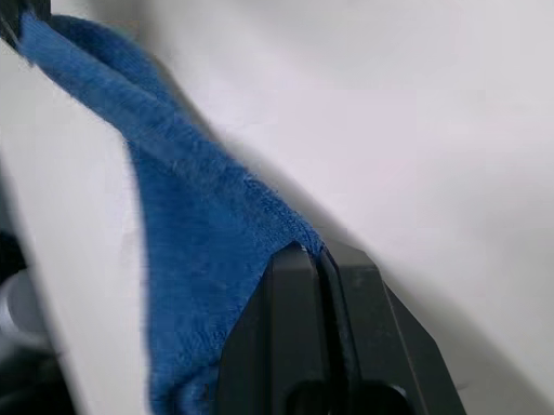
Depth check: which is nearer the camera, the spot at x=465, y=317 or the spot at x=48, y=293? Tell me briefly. Going with the spot at x=465, y=317.
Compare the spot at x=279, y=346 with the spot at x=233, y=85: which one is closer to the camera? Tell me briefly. The closer one is the spot at x=279, y=346.
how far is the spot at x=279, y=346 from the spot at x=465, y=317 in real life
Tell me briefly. Looks like 7.2 cm.
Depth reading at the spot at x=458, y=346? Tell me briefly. 11.0 cm, roughly.
